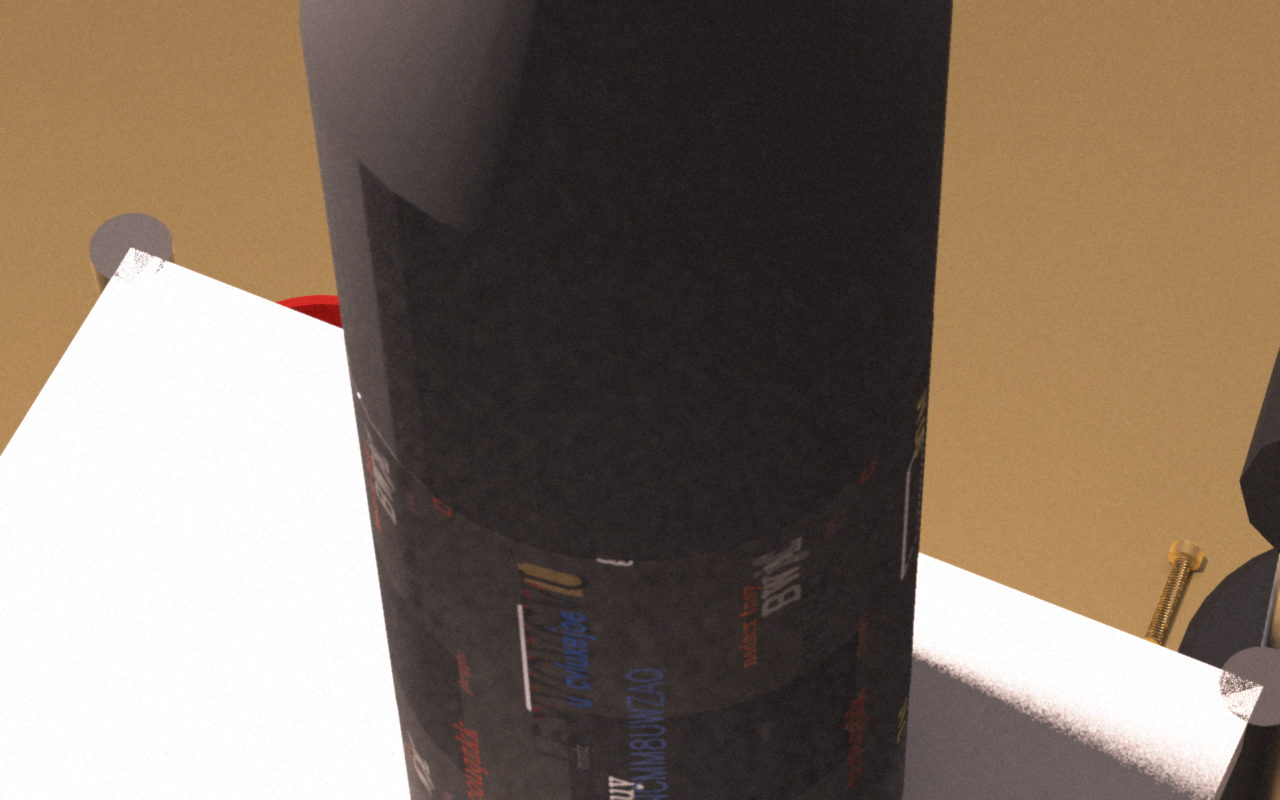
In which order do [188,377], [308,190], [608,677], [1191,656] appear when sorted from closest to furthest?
1. [608,677]
2. [188,377]
3. [1191,656]
4. [308,190]

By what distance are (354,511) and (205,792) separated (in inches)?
2.47

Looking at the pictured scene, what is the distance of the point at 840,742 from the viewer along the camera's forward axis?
0.73 meters

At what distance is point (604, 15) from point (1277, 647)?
655 mm

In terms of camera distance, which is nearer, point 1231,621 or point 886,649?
point 886,649

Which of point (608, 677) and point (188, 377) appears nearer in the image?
point (608, 677)

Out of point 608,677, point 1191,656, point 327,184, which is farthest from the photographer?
point 1191,656

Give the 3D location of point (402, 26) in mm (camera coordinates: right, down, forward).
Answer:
(-31, -48, 583)

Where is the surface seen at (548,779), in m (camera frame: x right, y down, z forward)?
(-0.014, 0.060, 0.717)

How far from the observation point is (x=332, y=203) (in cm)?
62.4

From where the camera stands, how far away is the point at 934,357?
4.361 feet

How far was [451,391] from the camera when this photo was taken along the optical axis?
0.63 metres

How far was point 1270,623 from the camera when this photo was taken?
1197mm

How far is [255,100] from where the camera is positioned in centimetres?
138.3

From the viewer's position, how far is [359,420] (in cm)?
67.6

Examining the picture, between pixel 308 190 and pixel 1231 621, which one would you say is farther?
pixel 308 190

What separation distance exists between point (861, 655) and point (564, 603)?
6.4cm

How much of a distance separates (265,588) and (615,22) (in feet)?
0.92

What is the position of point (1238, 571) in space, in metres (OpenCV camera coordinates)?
(0.166, 0.047, 1.252)

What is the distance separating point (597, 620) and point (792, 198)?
0.339 ft

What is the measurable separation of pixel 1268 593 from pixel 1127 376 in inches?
4.08

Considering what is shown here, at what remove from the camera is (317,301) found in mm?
1251

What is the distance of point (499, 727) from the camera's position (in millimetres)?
710
